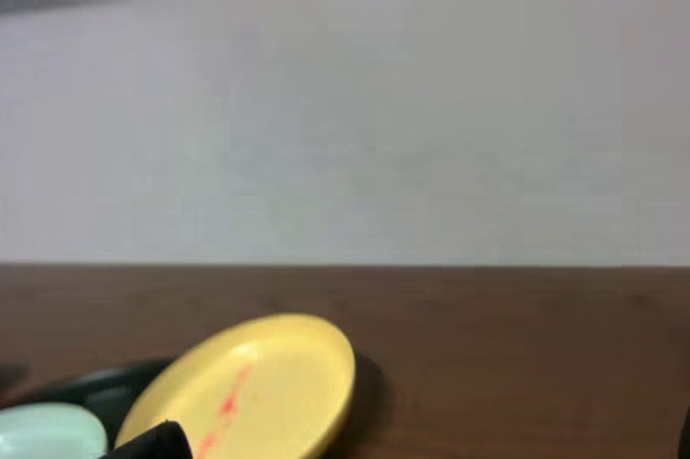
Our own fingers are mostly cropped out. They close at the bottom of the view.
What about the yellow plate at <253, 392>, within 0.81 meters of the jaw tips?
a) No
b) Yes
b)
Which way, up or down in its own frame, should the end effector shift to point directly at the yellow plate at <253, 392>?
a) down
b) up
a)
